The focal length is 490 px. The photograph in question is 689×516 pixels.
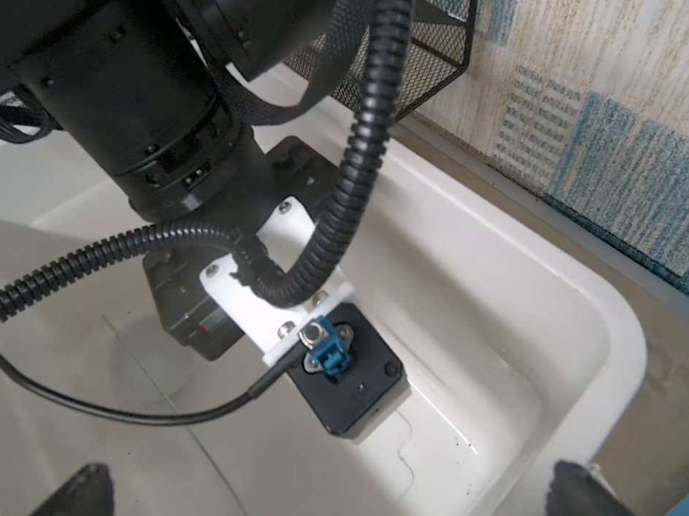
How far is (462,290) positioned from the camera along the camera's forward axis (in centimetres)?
27.2

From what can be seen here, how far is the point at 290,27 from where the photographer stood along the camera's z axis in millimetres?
157

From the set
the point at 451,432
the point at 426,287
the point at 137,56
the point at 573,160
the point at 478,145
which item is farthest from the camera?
the point at 478,145

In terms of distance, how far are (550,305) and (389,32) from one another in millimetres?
159

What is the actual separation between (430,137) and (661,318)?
27.8 centimetres

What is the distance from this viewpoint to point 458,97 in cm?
51.4

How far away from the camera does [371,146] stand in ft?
0.381

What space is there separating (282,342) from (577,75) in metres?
0.365

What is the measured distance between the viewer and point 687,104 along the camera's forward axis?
0.356 metres

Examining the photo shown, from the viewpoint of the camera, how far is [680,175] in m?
0.386

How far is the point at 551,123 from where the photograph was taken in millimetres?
447

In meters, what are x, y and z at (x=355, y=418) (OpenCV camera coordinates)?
(0.003, 0.046, 0.156)

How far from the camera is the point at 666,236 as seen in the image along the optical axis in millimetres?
420

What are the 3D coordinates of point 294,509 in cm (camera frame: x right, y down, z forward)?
(-3.2, 14.9, 32.4)

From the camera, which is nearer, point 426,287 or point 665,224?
point 426,287

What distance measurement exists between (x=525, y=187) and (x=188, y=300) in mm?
398

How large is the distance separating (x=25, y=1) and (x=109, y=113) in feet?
0.134

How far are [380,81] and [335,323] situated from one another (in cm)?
8.2

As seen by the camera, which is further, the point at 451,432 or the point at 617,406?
the point at 451,432

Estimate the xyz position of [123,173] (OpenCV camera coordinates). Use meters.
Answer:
(-0.084, -0.030, 0.182)

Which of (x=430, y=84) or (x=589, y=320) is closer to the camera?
(x=589, y=320)

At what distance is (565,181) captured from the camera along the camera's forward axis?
466mm

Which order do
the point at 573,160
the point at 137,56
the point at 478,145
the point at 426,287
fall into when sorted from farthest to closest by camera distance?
the point at 478,145, the point at 573,160, the point at 426,287, the point at 137,56
